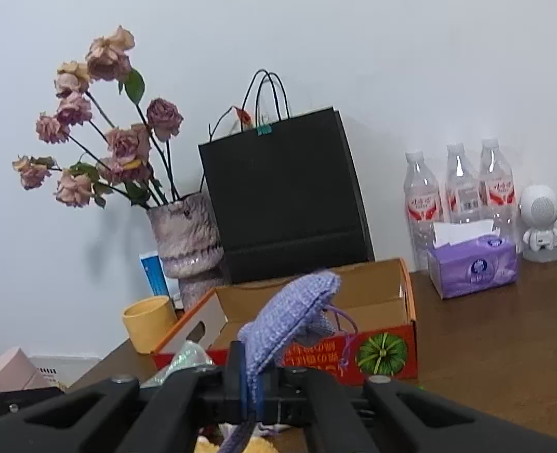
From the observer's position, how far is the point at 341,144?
23.32 inches

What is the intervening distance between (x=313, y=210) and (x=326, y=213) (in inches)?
0.83

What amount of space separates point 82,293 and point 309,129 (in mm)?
802

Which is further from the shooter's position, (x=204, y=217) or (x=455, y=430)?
(x=204, y=217)

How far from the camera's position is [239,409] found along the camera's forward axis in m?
0.09

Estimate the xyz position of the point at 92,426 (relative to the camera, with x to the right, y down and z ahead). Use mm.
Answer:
(-35, 37, 60)

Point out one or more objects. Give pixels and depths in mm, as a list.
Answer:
- purple drawstring pouch [292, 313]: 114 mm

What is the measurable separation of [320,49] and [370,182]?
0.27 meters

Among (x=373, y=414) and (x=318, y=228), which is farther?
(x=318, y=228)

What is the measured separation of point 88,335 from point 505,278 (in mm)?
1091

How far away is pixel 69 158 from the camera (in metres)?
0.89

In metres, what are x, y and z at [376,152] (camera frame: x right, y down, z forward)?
(0.183, -0.140, 0.699)

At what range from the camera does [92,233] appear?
3.064ft

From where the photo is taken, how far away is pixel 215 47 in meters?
0.73

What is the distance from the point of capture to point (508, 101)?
60.0 centimetres

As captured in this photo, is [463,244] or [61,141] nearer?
[463,244]

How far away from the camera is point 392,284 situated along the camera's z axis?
0.59m

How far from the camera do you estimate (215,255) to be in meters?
0.74
